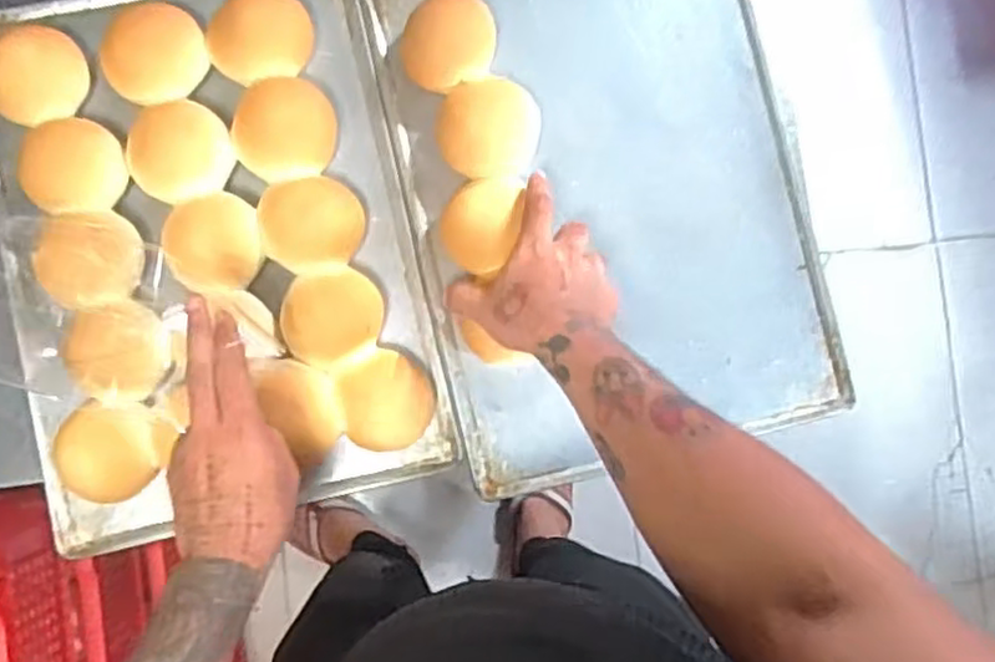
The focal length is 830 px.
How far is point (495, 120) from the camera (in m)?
0.663
